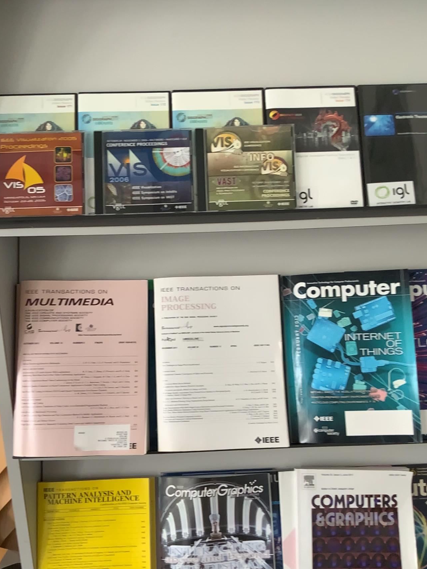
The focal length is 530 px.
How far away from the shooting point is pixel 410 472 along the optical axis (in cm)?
99

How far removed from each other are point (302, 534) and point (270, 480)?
0.11m

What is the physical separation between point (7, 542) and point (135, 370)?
2.26ft

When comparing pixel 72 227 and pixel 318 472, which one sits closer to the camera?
pixel 72 227

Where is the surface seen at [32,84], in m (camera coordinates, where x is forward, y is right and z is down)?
(0.80, -0.27, -0.30)

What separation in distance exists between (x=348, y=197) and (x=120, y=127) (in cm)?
34

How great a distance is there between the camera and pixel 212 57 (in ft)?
2.67

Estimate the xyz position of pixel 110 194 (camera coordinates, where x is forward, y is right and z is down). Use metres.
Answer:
(0.76, -0.15, -0.13)

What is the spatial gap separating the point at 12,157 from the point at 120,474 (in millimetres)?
596

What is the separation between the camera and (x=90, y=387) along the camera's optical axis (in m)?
0.84

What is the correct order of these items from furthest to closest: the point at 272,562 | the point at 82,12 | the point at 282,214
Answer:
the point at 272,562 > the point at 82,12 > the point at 282,214

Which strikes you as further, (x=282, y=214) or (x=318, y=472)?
(x=318, y=472)

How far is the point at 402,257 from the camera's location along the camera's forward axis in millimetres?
923

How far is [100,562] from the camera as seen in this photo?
0.94m

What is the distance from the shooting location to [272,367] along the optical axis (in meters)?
0.85

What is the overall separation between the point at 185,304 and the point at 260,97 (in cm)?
34

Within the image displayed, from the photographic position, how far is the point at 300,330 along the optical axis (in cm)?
88

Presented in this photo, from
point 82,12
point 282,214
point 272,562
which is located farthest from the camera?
point 272,562

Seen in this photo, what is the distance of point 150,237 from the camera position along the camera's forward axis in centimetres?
91

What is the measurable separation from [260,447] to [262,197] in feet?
1.30

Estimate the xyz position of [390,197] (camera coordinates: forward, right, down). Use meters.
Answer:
(0.77, 0.25, -0.13)

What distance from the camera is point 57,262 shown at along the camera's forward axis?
0.90 m

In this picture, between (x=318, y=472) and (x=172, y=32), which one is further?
(x=318, y=472)
